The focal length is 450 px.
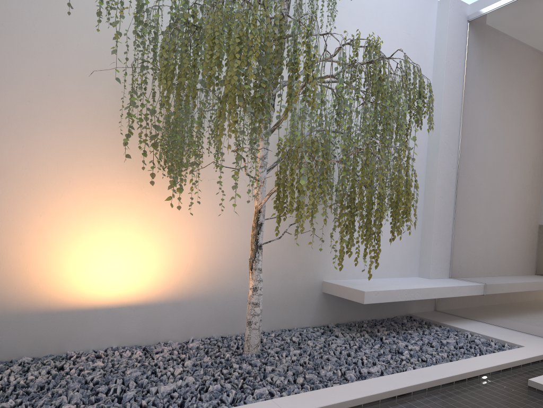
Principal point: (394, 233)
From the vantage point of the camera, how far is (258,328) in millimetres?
3124

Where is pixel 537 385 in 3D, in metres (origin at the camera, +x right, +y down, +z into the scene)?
(0.88, 0.93, 2.74)

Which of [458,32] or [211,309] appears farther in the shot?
[458,32]

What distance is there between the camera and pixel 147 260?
3.20 metres

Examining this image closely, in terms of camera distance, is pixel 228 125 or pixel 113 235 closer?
pixel 228 125

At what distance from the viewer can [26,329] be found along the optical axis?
2800mm

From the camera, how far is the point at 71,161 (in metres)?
2.90

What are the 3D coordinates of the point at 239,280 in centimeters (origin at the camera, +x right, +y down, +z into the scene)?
(-127, 38, 362)

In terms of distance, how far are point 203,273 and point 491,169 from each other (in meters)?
2.80

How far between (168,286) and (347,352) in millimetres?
1421

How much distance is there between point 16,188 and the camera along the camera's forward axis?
8.97ft

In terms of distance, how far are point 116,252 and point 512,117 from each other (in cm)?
350

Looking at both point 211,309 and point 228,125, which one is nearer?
point 228,125

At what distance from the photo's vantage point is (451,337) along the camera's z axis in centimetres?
391

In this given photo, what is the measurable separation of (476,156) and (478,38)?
4.10 ft

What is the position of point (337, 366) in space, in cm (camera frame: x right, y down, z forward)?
(-38, 88, 297)

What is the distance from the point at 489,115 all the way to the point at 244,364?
3233 millimetres

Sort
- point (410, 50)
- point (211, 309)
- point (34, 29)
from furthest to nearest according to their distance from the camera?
point (410, 50)
point (211, 309)
point (34, 29)

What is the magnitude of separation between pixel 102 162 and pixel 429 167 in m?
2.93

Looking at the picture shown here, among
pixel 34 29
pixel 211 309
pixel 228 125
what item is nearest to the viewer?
pixel 228 125

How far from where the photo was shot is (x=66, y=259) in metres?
2.91

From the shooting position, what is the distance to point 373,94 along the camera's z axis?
289 cm

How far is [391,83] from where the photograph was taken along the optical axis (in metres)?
3.11
